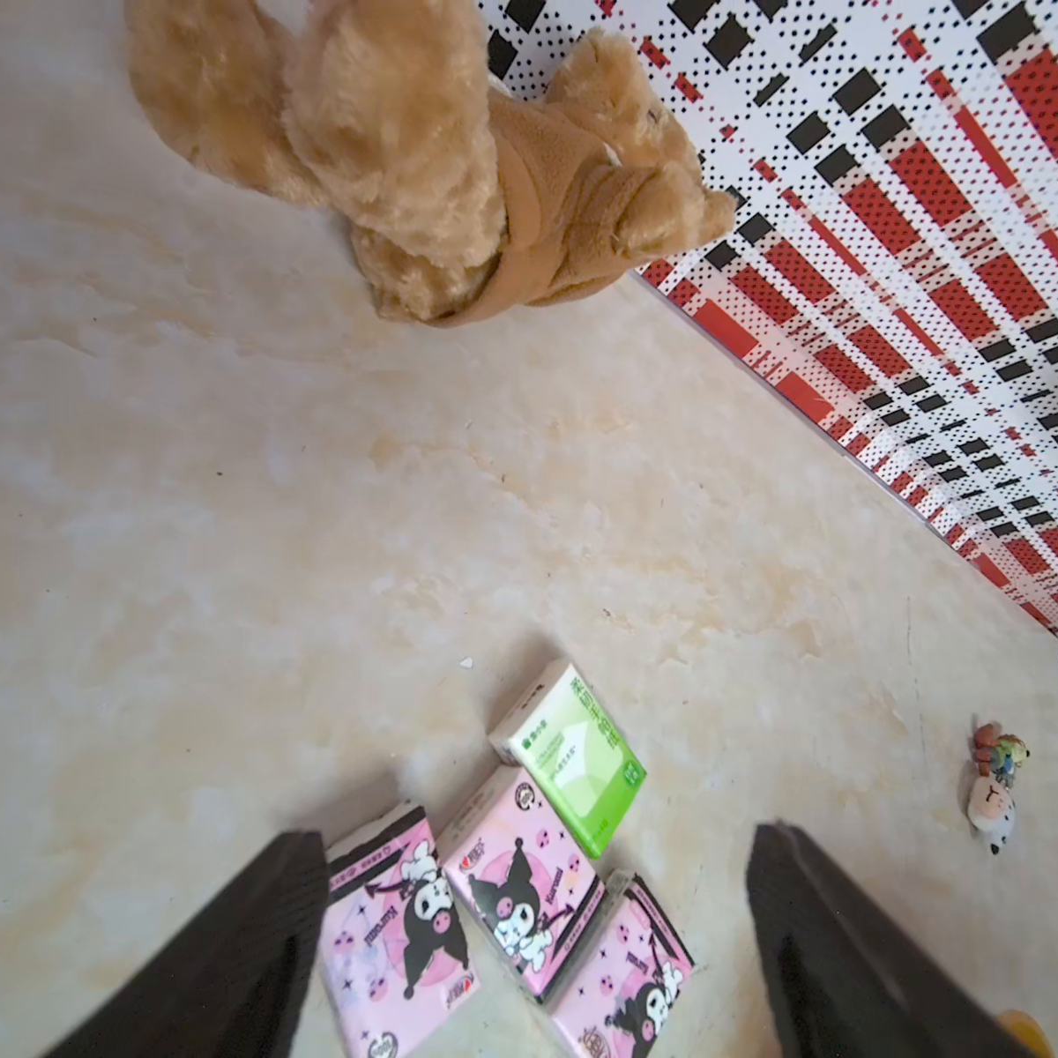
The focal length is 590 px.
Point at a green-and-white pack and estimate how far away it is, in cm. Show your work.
Location: (559, 736)
Edge pixels: (524, 695), (626, 812)
Span in pixels = sqrt((626 - 524)^2 + (812 - 695)^2) = 155 px
Actual span: about 7.7 cm
Depth = focal length * actual span / span in pixels = 590 * 7.7 / 155 = 29.3 cm
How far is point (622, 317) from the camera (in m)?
0.453
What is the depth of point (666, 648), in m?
0.386
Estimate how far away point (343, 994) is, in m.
0.216
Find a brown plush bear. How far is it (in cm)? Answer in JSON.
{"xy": [506, 204], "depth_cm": 26.6}
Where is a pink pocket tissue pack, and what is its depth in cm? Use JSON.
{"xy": [612, 1004], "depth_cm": 26.9}
